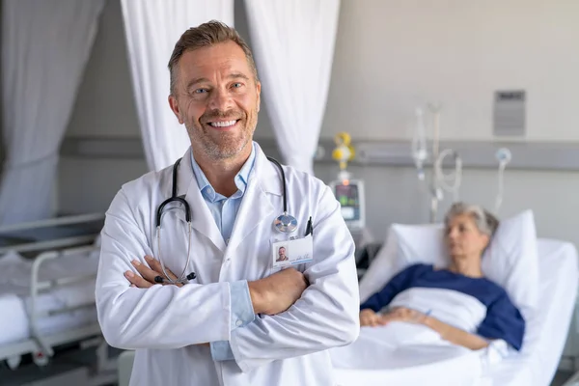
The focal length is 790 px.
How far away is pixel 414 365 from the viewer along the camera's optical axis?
8.50 feet

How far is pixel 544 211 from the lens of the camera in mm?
3916

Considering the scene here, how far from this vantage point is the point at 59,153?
5824 millimetres

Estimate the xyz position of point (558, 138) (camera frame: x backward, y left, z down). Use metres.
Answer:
(-3.83, -1.30, -0.26)

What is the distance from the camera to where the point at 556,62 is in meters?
3.80

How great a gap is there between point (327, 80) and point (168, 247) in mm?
2592

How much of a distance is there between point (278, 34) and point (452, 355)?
1.74m

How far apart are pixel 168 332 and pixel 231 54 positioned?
59 cm

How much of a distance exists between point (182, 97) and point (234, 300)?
446mm

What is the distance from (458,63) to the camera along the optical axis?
4.07m

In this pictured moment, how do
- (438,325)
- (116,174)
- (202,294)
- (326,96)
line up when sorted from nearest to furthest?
(202,294), (438,325), (326,96), (116,174)

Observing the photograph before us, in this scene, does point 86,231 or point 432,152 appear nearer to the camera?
point 432,152

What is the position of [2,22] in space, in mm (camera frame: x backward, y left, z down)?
(-4797, 1743, -1034)

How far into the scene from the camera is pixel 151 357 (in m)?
1.67

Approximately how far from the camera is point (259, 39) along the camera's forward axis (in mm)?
3541

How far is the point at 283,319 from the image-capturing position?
5.19 ft

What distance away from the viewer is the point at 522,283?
3303 millimetres

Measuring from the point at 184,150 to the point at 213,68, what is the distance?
55.2 inches

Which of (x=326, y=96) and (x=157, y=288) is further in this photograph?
(x=326, y=96)

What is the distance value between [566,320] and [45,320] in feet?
7.65

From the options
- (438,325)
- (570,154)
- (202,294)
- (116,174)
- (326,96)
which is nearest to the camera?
(202,294)

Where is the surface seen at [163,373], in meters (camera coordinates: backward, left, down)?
(-1.65, 0.26, 0.38)

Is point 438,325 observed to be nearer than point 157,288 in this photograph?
No
